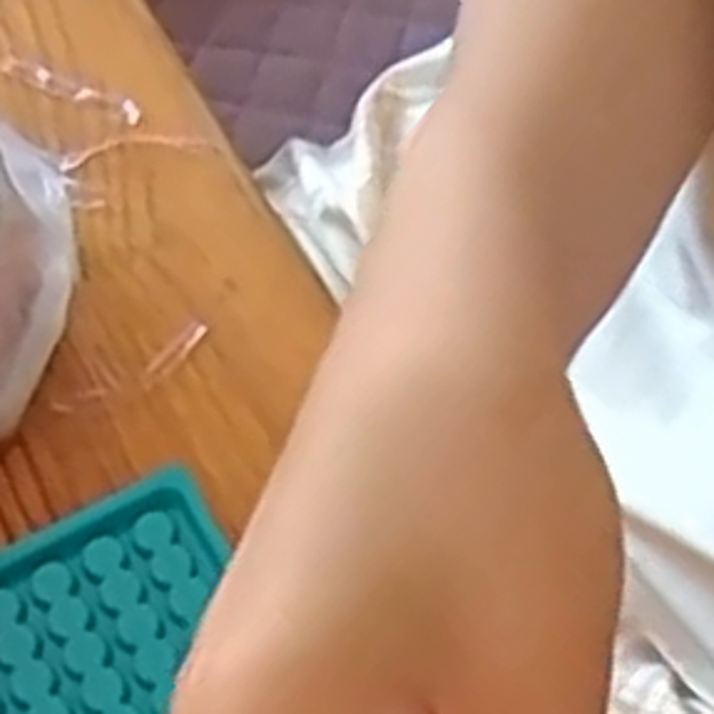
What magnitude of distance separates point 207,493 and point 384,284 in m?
0.22

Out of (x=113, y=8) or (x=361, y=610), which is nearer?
(x=361, y=610)

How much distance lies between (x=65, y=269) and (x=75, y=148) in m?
0.07

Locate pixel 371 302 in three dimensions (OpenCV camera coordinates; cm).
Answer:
(0.2, -0.9, 26.2)

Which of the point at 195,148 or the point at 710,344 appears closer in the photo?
the point at 710,344

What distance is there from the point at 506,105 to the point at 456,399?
3.09 inches

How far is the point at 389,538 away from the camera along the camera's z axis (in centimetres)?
23.2

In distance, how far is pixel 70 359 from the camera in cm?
47.7

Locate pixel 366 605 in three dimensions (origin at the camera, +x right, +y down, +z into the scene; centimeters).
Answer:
(0.1, 3.5, 22.8)

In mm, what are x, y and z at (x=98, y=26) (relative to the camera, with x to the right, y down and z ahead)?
(-93, -119, 550)

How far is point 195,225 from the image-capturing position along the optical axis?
1.678 feet

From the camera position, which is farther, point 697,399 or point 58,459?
point 58,459

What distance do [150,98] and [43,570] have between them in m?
0.18

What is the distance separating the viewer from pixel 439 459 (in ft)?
0.78

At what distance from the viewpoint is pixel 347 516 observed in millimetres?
235

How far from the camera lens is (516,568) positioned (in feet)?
0.76

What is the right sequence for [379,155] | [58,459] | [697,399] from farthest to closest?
[379,155], [58,459], [697,399]

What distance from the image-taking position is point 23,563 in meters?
0.44

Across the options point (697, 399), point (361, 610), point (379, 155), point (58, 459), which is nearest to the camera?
point (361, 610)

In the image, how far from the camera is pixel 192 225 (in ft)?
1.68

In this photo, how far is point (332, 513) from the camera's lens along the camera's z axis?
235 millimetres

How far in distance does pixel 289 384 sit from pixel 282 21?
24.4cm

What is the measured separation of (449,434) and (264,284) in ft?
0.87
